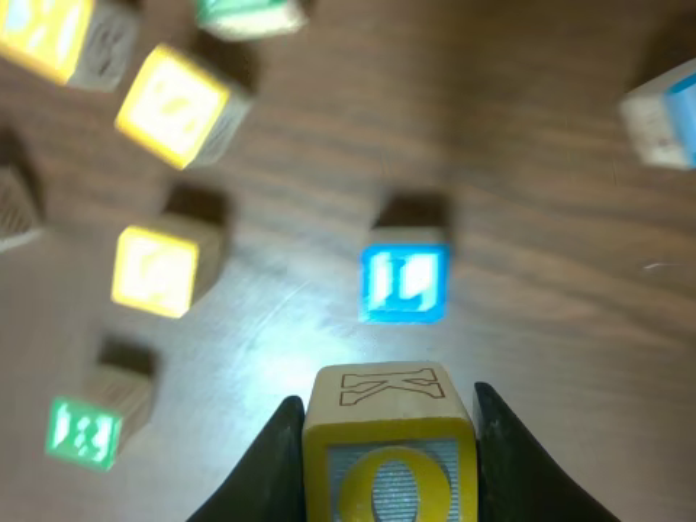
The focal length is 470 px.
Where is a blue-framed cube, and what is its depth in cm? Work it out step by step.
Pixel: (403, 268)
Endpoints: (363, 283), (447, 283)
Size in the image = 447 - 363 = 84 px
Physical size: about 3.1 cm
Distance = focal length * physical size / size in the image = 470 * 3.1 / 84 = 17.3 cm
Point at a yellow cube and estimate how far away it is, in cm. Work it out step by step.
Pixel: (387, 428)
Endpoints: (303, 442), (474, 442)
Size in the image = 474 - 303 = 171 px
Physical size: about 2.9 cm
Distance = focal length * physical size / size in the image = 470 * 2.9 / 171 = 8.0 cm
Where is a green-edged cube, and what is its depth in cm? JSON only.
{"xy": [282, 22], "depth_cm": 17.1}
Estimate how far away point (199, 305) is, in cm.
21.7
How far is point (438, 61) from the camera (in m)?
0.184
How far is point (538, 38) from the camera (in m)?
0.179
